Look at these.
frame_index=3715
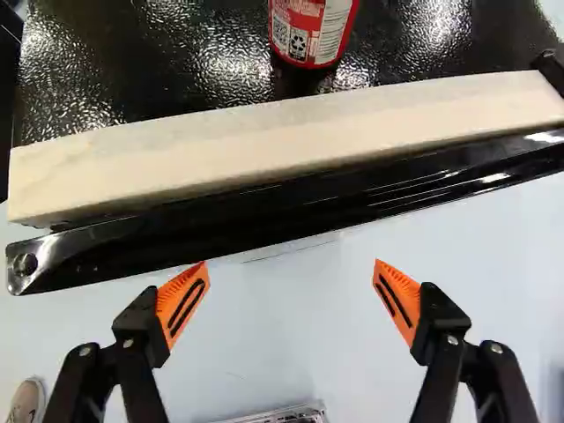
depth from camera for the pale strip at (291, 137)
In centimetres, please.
14.3cm.
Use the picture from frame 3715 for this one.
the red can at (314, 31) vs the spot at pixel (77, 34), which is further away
The spot at pixel (77, 34).
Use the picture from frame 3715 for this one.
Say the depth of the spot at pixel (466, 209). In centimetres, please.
102.6cm.
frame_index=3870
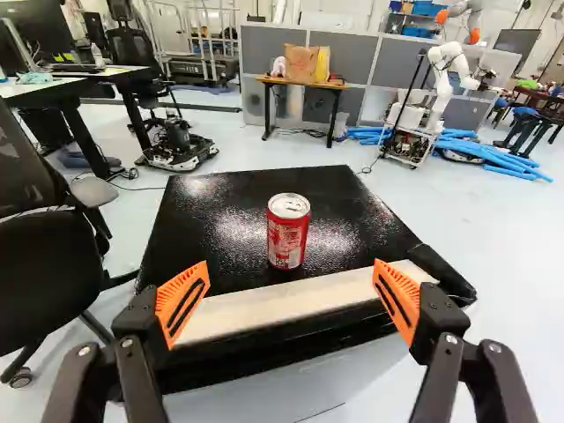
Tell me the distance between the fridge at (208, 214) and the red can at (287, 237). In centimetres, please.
20.4cm.
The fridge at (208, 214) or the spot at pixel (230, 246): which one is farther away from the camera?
The fridge at (208, 214).
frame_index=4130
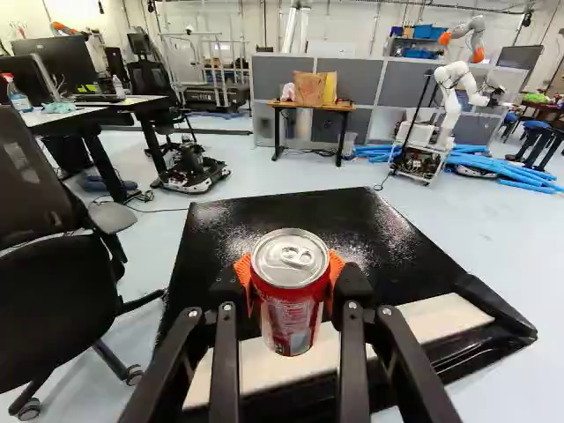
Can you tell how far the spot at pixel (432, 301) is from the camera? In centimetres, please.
29.8cm.
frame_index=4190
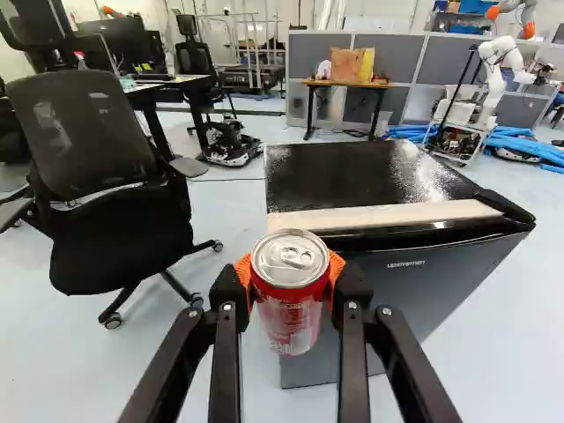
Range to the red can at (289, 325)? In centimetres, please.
15.5cm.
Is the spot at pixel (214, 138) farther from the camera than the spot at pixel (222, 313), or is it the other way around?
The spot at pixel (214, 138).
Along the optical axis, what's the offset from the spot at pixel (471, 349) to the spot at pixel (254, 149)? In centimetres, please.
153.0cm.
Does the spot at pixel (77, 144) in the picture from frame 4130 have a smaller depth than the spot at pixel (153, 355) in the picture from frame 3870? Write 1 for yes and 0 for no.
0
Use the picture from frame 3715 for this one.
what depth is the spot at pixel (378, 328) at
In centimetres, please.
89.7cm.
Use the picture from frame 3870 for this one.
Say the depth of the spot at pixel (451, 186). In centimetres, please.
227.8cm.
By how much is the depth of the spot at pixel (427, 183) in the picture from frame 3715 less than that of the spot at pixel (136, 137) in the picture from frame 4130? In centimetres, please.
342.4cm.
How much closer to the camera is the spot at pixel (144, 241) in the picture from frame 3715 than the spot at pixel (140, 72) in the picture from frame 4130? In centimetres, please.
188.7cm.
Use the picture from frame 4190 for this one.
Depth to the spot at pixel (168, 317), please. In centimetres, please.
103.8cm.
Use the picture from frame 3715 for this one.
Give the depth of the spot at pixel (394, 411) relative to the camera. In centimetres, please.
84.4cm.
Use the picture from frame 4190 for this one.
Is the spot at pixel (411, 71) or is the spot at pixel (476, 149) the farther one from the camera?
The spot at pixel (411, 71).
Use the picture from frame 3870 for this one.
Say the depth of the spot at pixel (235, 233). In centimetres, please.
36.8cm.
